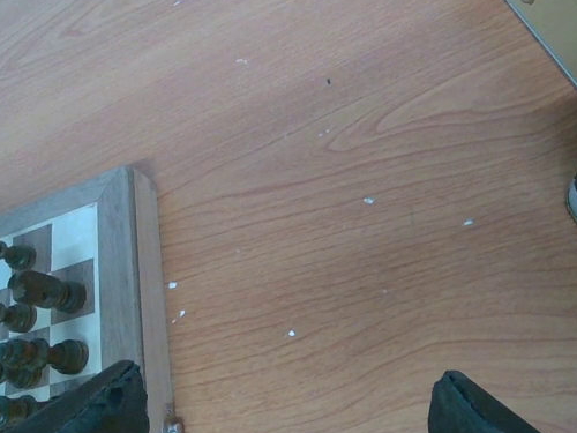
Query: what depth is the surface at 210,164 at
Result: 26.9 centimetres
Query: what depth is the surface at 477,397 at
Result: 7.6 centimetres
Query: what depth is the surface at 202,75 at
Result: 29.6 centimetres
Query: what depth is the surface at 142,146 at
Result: 29.3 centimetres
